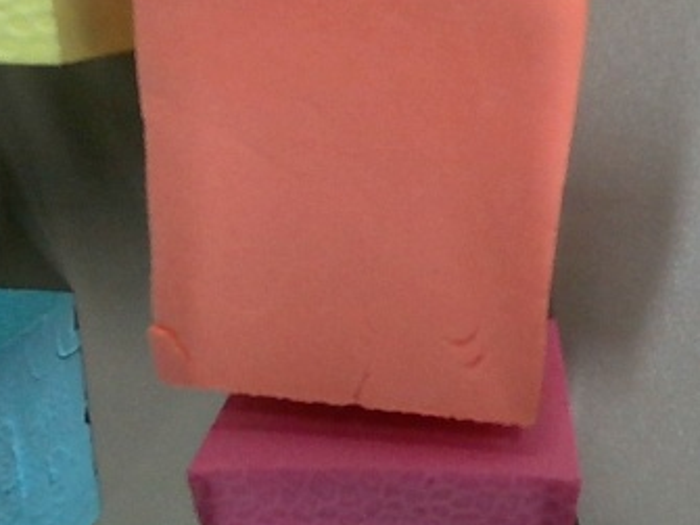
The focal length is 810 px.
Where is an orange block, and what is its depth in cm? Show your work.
Location: (356, 132)
Edge pixels: (149, 180), (558, 205)
Span in pixels = sqrt((558 - 149)^2 + (205 - 180)^2) = 410 px
Real span: about 5.5 cm
Distance from the camera = focal length * real span / span in pixels = 810 * 5.5 / 410 = 10.9 cm
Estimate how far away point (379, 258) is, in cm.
11.0
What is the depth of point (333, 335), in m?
0.115
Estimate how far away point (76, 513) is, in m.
0.194
